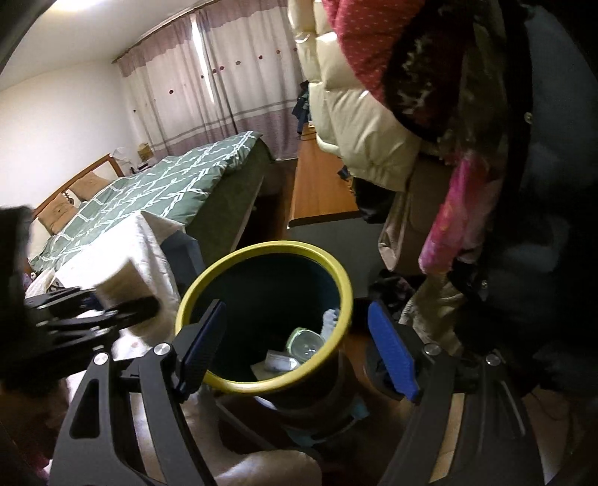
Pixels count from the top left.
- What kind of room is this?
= A bedroom
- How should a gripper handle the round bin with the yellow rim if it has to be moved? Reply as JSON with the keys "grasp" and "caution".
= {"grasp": "Grip the yellow rim firmly and lift slowly", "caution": "Keep it upright so the things inside don't spill out"}
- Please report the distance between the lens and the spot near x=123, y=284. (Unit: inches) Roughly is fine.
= 6
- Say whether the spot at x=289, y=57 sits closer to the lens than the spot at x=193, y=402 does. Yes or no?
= No.
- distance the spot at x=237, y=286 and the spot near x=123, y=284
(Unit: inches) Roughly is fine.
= 9
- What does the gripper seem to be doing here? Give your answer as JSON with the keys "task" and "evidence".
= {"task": "Probably putting trash into a bin or handling the bin", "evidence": "The open jaws are in front of an open bin that has a few discarded-looking items in it"}
